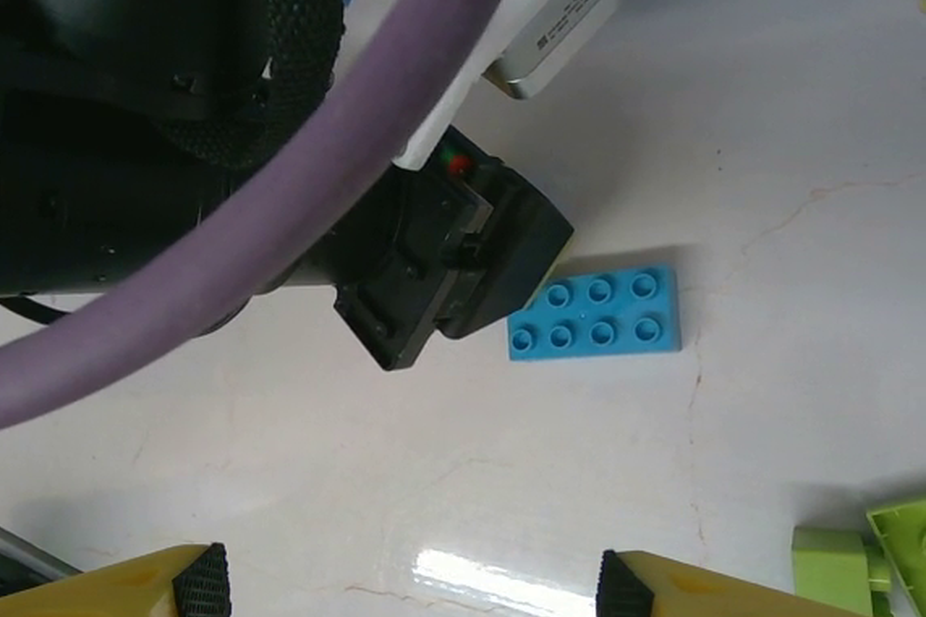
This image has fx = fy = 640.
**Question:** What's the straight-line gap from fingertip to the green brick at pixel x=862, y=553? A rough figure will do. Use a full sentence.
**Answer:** The Euclidean distance from the gripper fingertips to the green brick at pixel x=862, y=553 is 0.17 m.

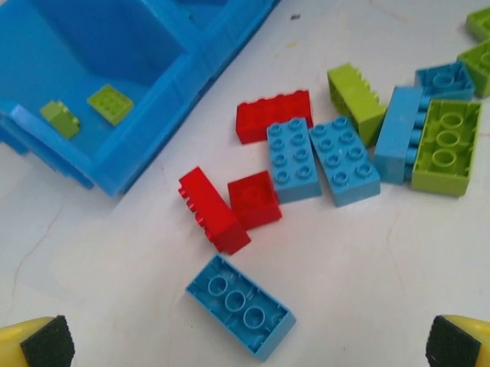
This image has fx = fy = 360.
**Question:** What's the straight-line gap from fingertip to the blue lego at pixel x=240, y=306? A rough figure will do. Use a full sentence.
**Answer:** The Euclidean distance from the gripper fingertips to the blue lego at pixel x=240, y=306 is 0.13 m.

